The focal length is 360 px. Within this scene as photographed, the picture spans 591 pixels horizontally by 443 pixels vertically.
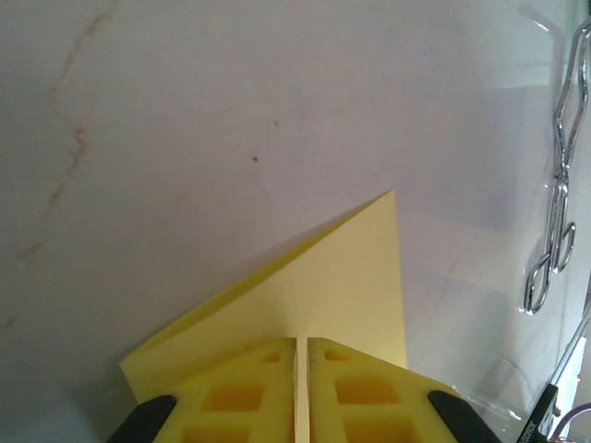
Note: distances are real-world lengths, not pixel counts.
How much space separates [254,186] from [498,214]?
0.172 metres

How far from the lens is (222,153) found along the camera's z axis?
8.0 centimetres

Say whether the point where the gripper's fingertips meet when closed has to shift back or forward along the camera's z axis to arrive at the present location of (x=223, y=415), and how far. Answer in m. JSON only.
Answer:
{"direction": "back", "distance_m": 0.034}

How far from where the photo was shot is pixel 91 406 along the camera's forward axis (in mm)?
71

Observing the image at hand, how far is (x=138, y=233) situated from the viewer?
7.1 centimetres

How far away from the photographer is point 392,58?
11.5cm

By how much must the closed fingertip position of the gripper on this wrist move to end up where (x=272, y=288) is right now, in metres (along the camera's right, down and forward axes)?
(-0.008, -0.017, 0.004)

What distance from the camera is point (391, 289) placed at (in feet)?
0.460

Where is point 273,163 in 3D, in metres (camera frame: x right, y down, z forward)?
(-0.006, -0.014, 0.090)

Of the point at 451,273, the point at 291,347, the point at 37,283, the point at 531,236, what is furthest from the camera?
the point at 531,236

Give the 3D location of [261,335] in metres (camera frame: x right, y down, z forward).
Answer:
(-0.009, 0.031, 0.098)

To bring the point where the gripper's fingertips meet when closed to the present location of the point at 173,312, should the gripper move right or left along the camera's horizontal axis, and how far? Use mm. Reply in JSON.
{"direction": "left", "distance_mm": 28}

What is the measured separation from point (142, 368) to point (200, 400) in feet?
0.067

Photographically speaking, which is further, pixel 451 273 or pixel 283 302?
pixel 451 273

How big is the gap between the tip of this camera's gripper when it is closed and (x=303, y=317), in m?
0.016

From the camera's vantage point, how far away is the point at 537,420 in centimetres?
39.4

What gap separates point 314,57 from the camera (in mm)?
93

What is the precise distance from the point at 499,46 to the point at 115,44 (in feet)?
0.559

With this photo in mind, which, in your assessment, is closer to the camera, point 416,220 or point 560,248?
point 416,220

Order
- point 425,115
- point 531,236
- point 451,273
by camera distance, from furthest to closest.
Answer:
point 531,236 > point 451,273 > point 425,115

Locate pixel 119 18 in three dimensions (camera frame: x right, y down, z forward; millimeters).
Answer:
(-30, -35, 62)

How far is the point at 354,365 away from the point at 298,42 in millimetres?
76

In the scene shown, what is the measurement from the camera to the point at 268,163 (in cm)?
8.9

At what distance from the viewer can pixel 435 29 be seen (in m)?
0.128

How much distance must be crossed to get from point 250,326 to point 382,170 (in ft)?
0.218

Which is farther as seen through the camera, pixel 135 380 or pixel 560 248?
pixel 560 248

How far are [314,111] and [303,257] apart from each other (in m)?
0.040
